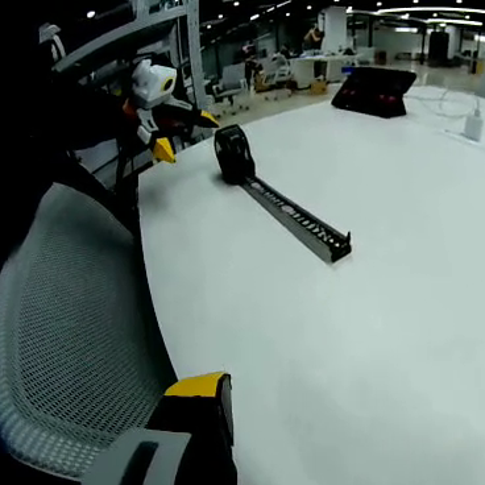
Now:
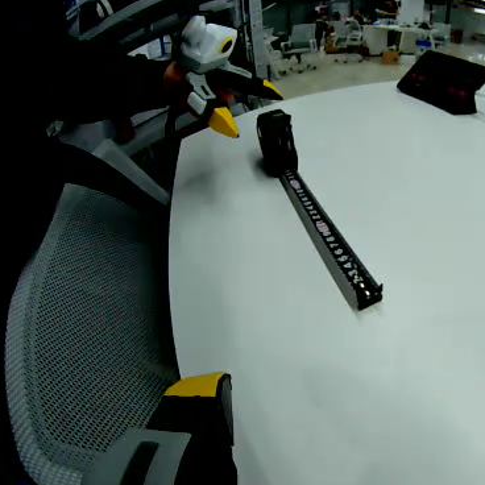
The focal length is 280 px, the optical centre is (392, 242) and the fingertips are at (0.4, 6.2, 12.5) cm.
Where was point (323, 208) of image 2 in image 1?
[285, 196]
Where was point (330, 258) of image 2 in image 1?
[299, 229]
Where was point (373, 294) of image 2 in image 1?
[343, 245]
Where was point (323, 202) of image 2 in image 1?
[283, 194]
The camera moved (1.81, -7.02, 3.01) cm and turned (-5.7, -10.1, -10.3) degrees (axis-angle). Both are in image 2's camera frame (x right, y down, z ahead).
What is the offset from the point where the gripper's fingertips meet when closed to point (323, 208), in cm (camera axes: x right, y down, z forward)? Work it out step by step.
Match in image 1: (285, 196)
Lens distortion: too large to triangulate
Depth ≈ 32.2 cm
Right of the camera ≈ -8.2 cm
Down from the camera ≈ -3.9 cm
From the fingertips = (right, down, depth) − fingertips = (-8.2, -3.9, 32.2) − (0.4, 6.2, 12.5) = (-8.6, -10.1, 19.7) cm
Would closing now pinch that exact spot? no
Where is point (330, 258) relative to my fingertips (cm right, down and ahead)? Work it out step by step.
Match in image 1: (299, 229)
Lens distortion: small
Without the rotation = (299, 229) rotated by (5.7, 10.1, 10.3) degrees = (356, 190)
Disparity in y = 190 − 258 = -68 px
Pixels from centre = 190 − 242 = -52 px
Depth = (focal length × move down − pixels from centre × move ahead) / disparity = (280 × (-7.02) − (-52) × 3.01) / (-68) = (-1965.6 − (-156.52)) / (-68) = -1809.08 / (-68) = 26.6 cm
Right of the camera ≈ -6.1 cm
Down from the camera ≈ 1.6 cm
From the fingertips = (right, down, depth) − fingertips = (-6.1, 1.6, 26.6) − (0.4, 6.2, 12.5) = (-6.5, -4.6, 14.1) cm
Would closing now pinch that exact spot? no
